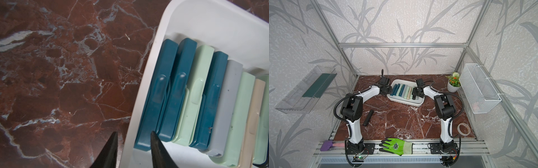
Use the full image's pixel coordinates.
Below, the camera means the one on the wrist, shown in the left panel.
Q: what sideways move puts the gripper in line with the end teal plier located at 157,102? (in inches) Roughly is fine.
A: right: 1 inch
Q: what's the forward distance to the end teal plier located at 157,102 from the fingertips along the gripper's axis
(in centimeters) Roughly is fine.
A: 3 centimeters
